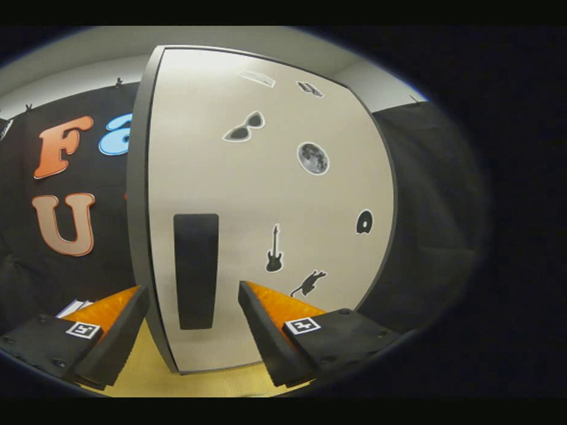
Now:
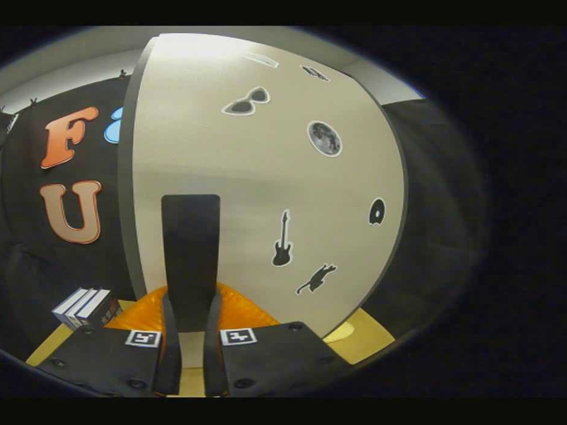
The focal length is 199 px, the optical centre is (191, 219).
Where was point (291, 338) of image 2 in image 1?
on the gripper
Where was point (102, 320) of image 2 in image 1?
hidden
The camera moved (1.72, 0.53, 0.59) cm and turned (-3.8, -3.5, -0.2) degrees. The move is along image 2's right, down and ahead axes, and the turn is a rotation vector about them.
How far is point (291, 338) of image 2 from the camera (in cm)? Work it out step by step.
Same point in image 1: it moves with the camera, so can't triangulate
Depth by eye: about 6.7 cm
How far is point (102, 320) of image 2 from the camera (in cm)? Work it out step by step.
Same point in image 1: hidden, so can't triangulate
Depth by eye: about 37.0 cm
